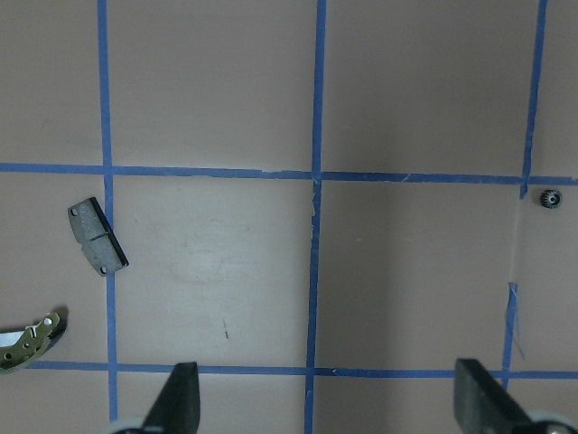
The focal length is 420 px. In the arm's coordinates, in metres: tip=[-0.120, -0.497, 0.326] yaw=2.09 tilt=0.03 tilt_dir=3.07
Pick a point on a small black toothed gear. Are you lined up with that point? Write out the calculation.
Small black toothed gear: at (551, 198)
Spot straight below the gripper: (299, 243)
Error right in the image ≈ 0.292 m
Error up in the image ≈ 0.045 m
Image right, in the arm's axes = (cos(yaw), sin(yaw)) = (cos(2.09), sin(2.09)) = (-0.496, 0.868)
Image up, in the arm's axes = (-sin(yaw), cos(yaw)) = (-0.868, -0.496)
Move = error right * image right + error up * image up = 0.292 * (-0.496, 0.868) + 0.045 * (-0.868, -0.496) = (-0.184, 0.231) m
Target = tip + move = (-0.120, -0.497) + (-0.184, 0.231) = (-0.304, -0.266) m
Length of the move = sqrt((-0.184)^2 + 0.231^2) = 0.295 m
Lined up (within 0.02 m)? 0.295 >= 0.02, so no
